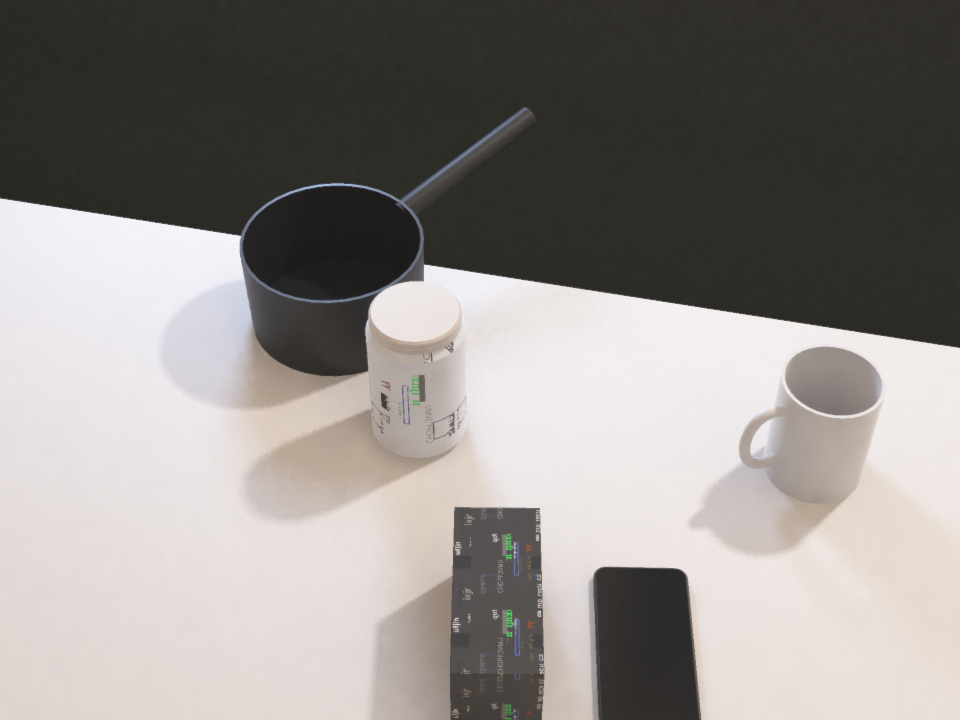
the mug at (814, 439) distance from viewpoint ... 118.9 cm
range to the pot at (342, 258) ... 145.9 cm
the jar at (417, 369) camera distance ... 119.1 cm
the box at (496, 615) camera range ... 105.5 cm
